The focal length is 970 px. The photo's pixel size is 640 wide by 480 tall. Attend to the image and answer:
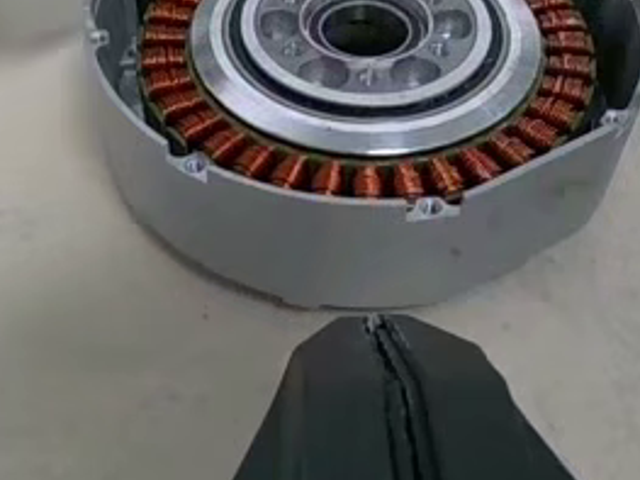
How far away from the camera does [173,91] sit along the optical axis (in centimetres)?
14.9

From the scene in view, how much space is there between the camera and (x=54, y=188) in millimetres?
161

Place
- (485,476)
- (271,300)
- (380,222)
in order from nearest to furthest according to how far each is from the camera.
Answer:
1. (485,476)
2. (380,222)
3. (271,300)

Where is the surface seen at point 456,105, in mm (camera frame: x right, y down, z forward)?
(20, -20, 144)

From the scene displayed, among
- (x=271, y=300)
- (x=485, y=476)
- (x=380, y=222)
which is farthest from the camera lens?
(x=271, y=300)

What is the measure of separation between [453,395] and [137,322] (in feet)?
0.246

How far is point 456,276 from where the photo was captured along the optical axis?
0.138 meters

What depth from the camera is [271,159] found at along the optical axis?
13.9 centimetres

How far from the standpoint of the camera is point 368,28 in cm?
16.1

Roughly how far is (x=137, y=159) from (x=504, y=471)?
3.25 inches

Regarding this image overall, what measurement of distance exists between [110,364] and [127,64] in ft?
0.172

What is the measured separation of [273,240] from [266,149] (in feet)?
0.049

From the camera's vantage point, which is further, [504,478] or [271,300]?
[271,300]

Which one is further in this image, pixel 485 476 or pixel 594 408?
pixel 594 408

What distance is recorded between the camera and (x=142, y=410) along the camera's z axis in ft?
0.435

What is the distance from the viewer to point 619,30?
0.512ft

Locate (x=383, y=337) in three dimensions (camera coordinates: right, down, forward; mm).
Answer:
(6, 9, 91)

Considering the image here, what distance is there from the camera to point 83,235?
0.154 meters

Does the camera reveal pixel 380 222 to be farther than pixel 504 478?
Yes

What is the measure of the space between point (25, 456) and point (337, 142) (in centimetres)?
6.1

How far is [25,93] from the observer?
0.177 m

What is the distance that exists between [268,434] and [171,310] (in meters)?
0.066

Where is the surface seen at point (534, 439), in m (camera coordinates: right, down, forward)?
(0.017, 0.016, 0.075)
